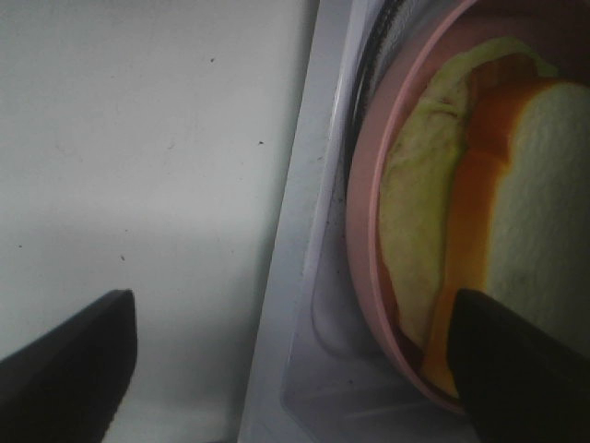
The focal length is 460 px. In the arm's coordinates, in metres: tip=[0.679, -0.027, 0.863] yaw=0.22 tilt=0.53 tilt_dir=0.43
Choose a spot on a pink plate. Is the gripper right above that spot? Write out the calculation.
Pink plate: pixel (554, 27)
Where the gripper would land: (164, 211)
Error right in the picture ≈ 0.168 m
Error up in the picture ≈ 0.086 m
Picture right, in the arm's axes = (cos(yaw), sin(yaw)) = (cos(0.22), sin(0.22)) = (0.976, 0.218)
Picture up, in the arm's axes = (-sin(yaw), cos(yaw)) = (-0.218, 0.976)
Move = error right * picture right + error up * picture up = 0.168 * (0.976, 0.218) + 0.086 * (-0.218, 0.976) = (0.145, 0.121) m
Goal = tip + move = (0.679, -0.027) + (0.145, 0.121) = (0.824, 0.094) m
Length of the move = sqrt(0.145^2 + 0.121^2) = 0.189 m
Lined up (within 0.02 m)? 0.189 >= 0.02, so no
